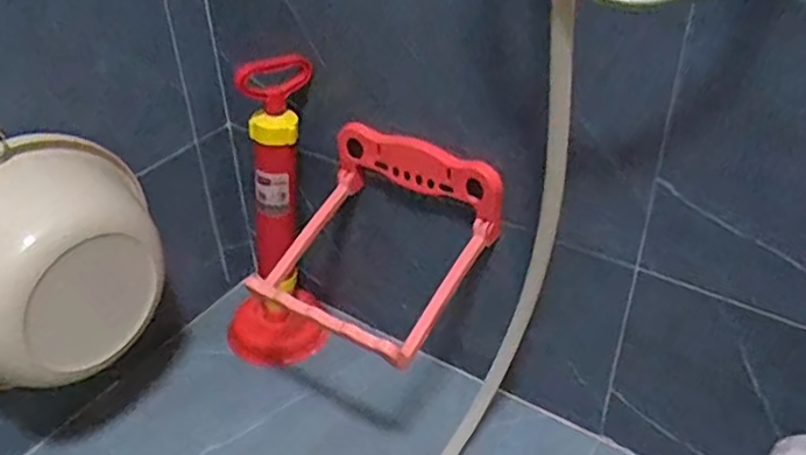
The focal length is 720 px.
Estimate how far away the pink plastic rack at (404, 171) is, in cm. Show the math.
Endpoints: (442, 148), (328, 330)
Actual size ≈ 23.9 cm
Size in pixels = sqrt((442 - 328)^2 + (330 - 148)^2) = 215 px
Distance = focal length * actual size / size in pixels = 720 * 23.9 / 215 = 80.0 cm
